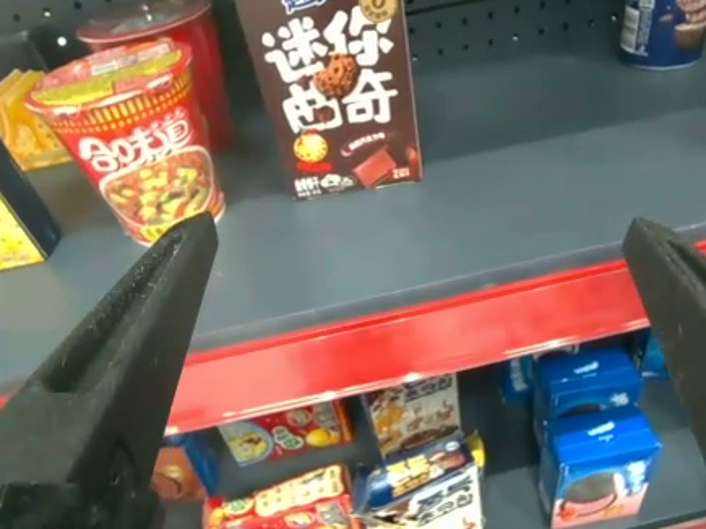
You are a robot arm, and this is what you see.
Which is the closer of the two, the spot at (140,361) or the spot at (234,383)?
spot at (140,361)
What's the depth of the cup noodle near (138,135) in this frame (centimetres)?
29.1
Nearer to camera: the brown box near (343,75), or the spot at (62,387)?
spot at (62,387)
